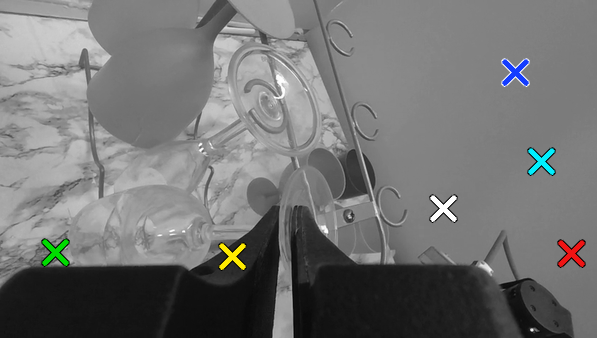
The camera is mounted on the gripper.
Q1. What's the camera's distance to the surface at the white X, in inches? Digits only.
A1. 29.0

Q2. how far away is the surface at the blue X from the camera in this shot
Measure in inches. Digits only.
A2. 22.9

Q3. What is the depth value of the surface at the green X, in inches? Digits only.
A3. 14.1

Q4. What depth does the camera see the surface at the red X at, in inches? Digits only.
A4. 23.1

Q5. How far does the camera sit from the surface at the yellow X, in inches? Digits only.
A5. 3.3

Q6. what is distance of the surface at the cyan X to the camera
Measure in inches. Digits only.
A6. 23.0

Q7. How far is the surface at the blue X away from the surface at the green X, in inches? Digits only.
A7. 31.1

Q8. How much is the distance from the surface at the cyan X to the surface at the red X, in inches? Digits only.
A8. 7.5

